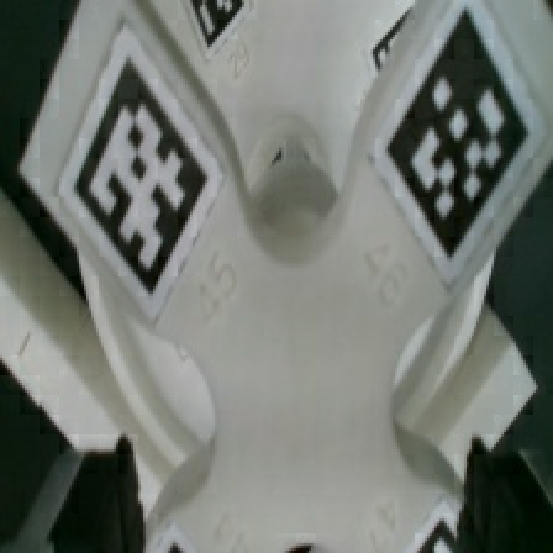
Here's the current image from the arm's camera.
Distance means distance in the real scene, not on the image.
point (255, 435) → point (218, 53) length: 12.5 centimetres
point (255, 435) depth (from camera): 9.0 centimetres
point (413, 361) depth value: 21.6 centimetres
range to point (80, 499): 7.0 centimetres
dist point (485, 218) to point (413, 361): 14.3 centimetres
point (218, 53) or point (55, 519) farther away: point (218, 53)
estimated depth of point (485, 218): 8.1 centimetres
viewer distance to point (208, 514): 9.3 centimetres
